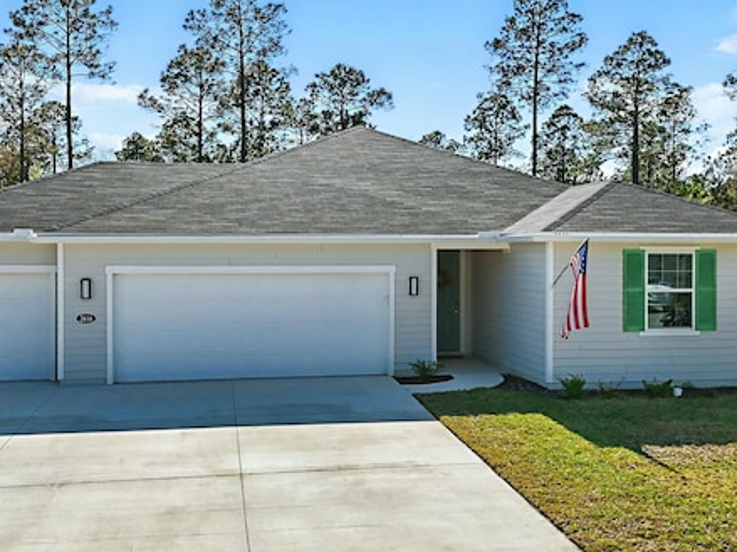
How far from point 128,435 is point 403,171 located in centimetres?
869

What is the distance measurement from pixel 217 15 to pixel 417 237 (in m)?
20.3

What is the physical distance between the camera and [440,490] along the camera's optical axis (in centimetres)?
652

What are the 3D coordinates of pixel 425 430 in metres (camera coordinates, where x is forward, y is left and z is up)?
(8.60, -0.66, -1.80)

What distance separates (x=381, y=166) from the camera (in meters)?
15.3

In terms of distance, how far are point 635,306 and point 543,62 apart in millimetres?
21005

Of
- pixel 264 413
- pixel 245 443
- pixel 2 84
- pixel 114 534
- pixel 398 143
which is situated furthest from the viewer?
pixel 2 84

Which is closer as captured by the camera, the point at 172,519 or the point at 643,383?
the point at 172,519

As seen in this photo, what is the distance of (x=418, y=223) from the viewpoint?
1241 cm

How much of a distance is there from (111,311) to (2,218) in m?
2.58

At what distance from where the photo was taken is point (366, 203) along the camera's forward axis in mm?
13162

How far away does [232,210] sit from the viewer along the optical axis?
12.3 meters

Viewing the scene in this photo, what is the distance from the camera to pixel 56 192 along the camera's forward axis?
1350cm

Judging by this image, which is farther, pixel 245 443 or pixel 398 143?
pixel 398 143

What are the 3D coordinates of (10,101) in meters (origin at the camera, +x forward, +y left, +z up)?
(27.83, 14.00, 6.84)

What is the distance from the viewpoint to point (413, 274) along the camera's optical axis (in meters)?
12.1

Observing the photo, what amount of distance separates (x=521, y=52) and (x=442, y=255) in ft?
60.6

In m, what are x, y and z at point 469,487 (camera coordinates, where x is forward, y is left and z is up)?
(6.62, -0.89, -1.89)

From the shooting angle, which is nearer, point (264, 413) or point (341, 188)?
point (264, 413)

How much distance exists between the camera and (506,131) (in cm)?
3267

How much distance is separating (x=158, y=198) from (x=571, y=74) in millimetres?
22162

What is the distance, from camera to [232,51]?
28.6m

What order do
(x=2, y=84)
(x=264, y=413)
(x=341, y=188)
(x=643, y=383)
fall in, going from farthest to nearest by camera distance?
1. (x=2, y=84)
2. (x=341, y=188)
3. (x=643, y=383)
4. (x=264, y=413)
